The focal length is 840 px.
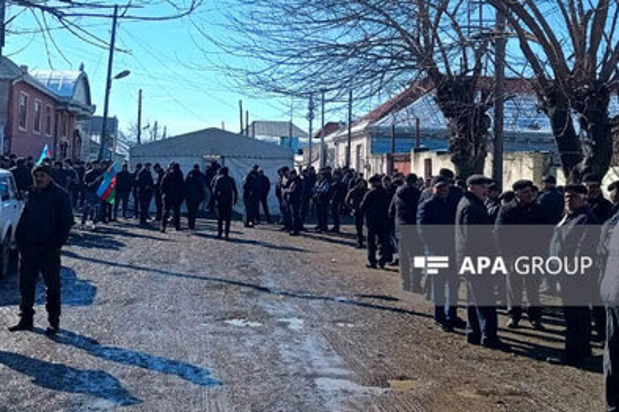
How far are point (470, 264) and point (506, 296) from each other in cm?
136

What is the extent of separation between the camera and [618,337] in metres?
6.33

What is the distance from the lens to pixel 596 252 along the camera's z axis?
8.79 m

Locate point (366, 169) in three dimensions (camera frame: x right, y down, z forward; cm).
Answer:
(233, -154, 3438)

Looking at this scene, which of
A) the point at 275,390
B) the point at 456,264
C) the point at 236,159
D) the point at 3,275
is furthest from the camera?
the point at 236,159

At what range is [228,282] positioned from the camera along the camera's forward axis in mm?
13175

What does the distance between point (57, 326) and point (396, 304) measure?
192 inches

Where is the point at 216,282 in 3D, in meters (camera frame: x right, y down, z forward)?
(-1.46, 1.17, 13.12)

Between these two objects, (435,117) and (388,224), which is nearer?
(388,224)

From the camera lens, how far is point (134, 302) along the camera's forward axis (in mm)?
10950

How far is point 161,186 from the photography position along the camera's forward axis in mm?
22600

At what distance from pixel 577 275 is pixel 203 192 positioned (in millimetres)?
15368

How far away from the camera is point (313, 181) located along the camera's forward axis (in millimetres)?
25399

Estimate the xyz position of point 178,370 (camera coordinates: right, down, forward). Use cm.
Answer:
(-116, 144, 754)

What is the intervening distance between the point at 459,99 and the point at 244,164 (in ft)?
55.8

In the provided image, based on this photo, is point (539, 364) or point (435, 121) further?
point (435, 121)

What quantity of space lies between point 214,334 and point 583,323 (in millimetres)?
3811

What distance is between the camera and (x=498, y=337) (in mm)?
9612

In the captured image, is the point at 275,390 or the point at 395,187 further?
the point at 395,187

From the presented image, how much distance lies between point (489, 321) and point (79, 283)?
20.5 feet

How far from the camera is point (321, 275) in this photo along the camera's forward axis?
14467 mm

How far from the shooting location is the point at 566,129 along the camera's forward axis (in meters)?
12.4

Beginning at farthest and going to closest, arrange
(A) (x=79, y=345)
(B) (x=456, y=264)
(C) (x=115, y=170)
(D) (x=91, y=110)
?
(D) (x=91, y=110) > (C) (x=115, y=170) > (B) (x=456, y=264) > (A) (x=79, y=345)
